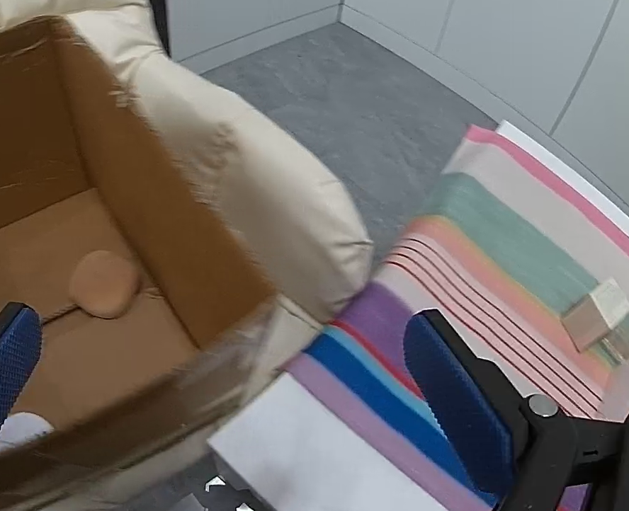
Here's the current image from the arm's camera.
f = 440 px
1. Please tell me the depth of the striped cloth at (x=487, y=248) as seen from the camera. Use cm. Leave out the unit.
43.1
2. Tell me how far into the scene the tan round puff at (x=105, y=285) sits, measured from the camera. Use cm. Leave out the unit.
35.6
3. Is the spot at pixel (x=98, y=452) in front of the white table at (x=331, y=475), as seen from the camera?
yep
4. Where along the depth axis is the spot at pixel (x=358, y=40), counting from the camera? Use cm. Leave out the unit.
145.2
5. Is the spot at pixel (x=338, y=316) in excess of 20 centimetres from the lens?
yep
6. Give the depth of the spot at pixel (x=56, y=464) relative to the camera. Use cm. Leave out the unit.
16.6
